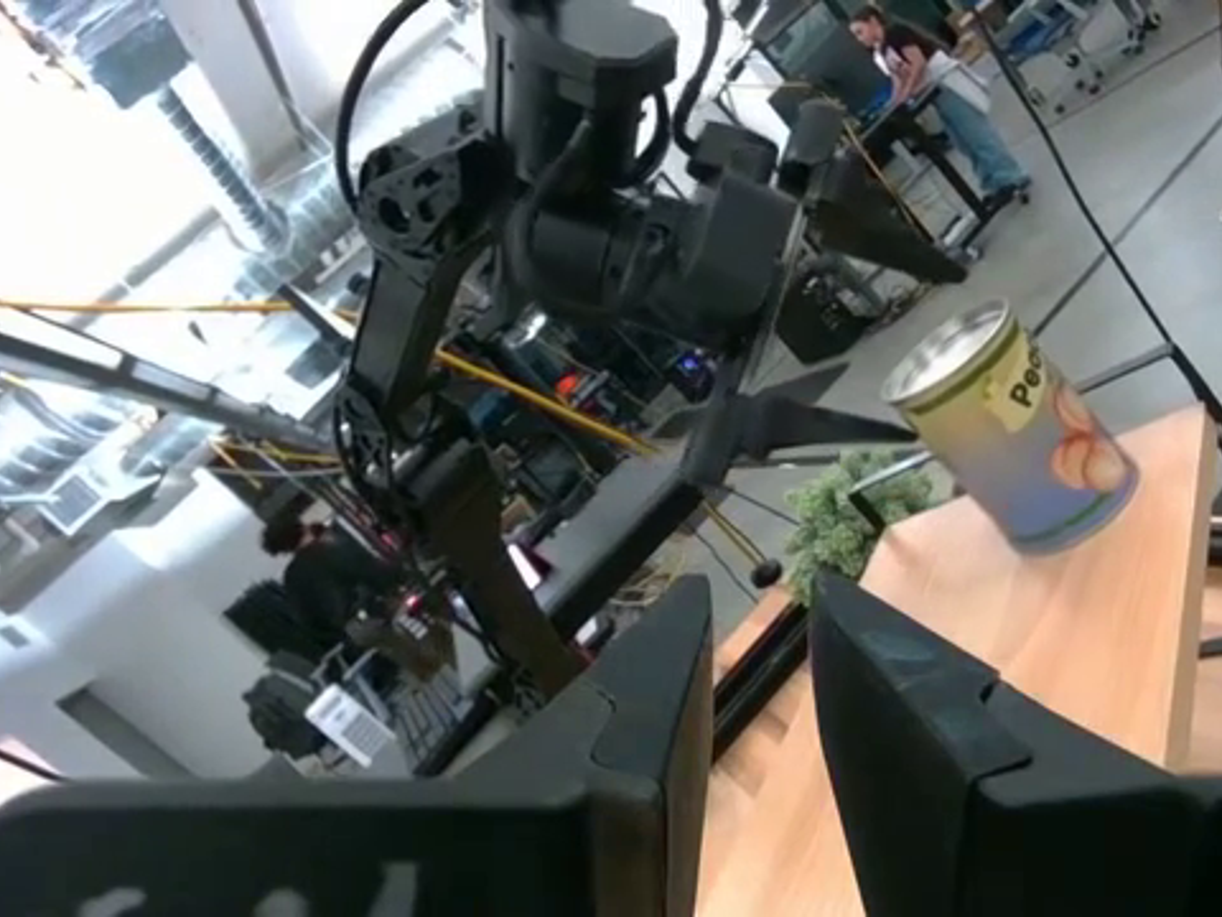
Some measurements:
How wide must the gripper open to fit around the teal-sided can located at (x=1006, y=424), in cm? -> Approx. 5.8 centimeters.
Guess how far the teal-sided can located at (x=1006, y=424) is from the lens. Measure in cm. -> Approx. 33.1 centimeters.
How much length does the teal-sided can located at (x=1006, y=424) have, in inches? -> Approx. 4.4 inches.
